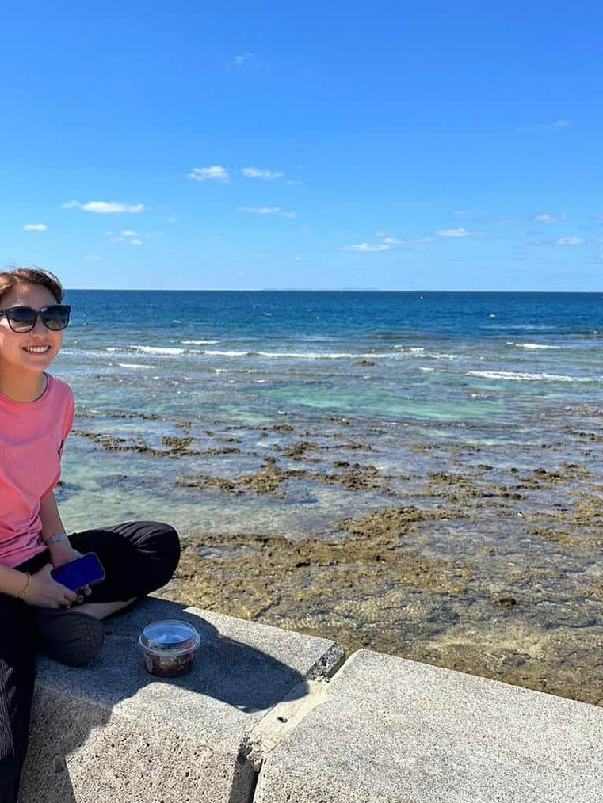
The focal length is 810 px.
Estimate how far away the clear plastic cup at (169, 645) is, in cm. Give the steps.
Edges: (138, 642), (200, 642)
Actual span: about 18.3 cm
Apparent span = 200 - 138 = 62 px
Depth = focal length * actual span / apparent span = 810 * 18.3 / 62 = 239.1 cm
